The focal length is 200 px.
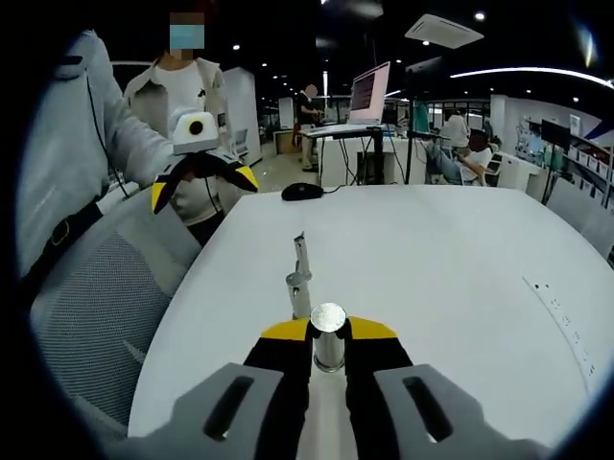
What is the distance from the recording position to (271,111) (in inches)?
186.72

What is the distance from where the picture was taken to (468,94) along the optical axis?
3.478 metres

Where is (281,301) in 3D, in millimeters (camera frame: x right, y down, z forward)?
(-49, 89, 239)

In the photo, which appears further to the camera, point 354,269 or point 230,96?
point 230,96

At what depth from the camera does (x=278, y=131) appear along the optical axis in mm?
4538

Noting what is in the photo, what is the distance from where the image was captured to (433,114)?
13.653 ft

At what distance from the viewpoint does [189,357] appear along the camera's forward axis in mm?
157

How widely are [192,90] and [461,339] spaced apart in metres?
0.865

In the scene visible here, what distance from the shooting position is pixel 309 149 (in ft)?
11.762

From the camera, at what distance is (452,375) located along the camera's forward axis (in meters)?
0.128

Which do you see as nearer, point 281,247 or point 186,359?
point 186,359

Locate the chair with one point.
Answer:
(86, 316)

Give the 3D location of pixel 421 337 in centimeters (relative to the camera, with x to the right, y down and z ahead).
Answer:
(10.8, 11.6, 17.6)

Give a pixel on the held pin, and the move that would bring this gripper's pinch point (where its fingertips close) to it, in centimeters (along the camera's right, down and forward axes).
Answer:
(328,330), offset (0.0, -0.8, -2.6)

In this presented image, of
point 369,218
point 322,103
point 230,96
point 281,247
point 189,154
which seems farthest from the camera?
point 322,103

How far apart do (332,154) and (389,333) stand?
1.841 metres

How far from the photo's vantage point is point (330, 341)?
0.343ft

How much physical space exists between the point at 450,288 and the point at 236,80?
445.5 cm

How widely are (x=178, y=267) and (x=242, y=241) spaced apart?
133mm
